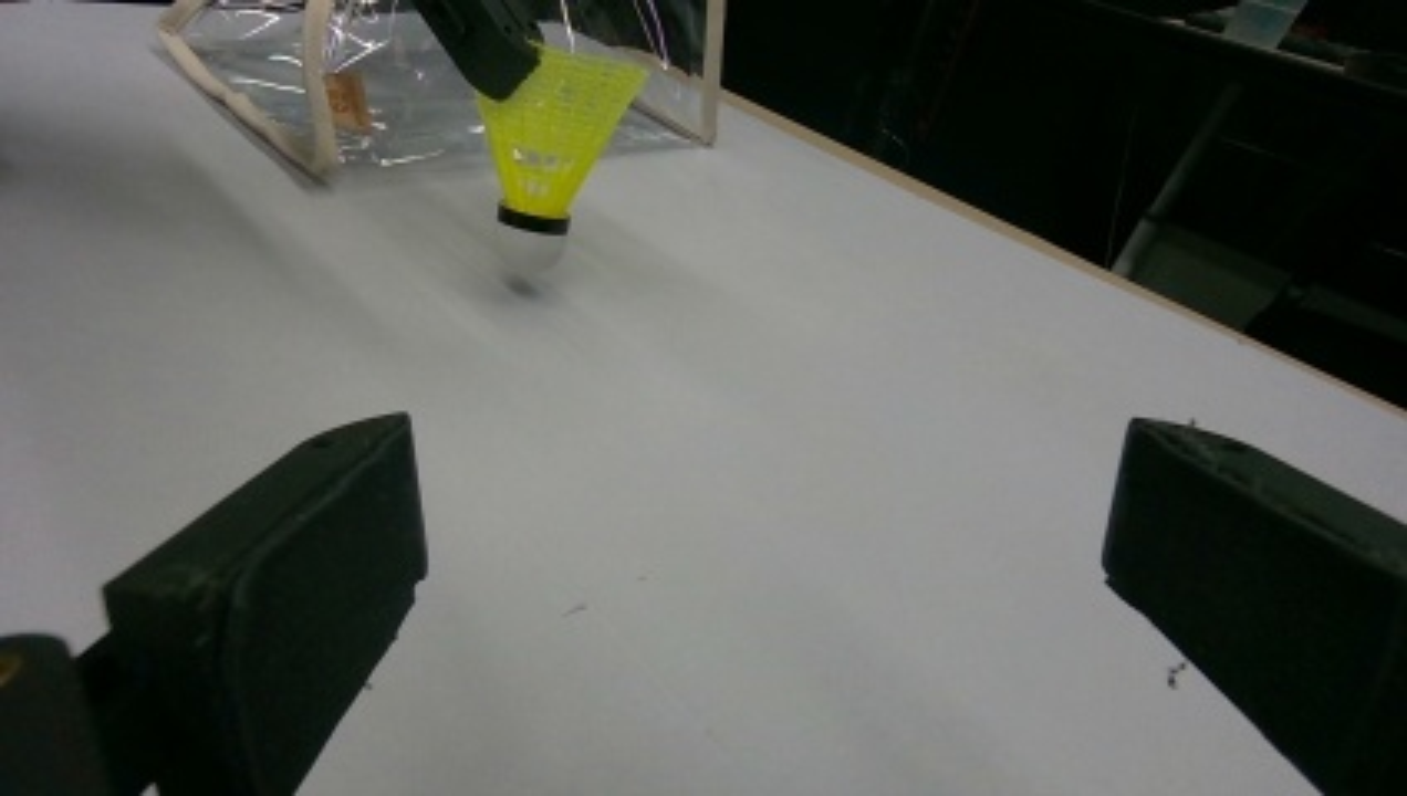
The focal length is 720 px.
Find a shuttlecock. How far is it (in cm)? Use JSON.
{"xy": [549, 124], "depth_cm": 25.5}
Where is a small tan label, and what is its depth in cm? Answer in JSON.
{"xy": [343, 84], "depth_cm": 33.9}
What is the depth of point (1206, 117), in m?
1.34
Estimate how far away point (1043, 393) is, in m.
0.30
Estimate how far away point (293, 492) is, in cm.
6.4
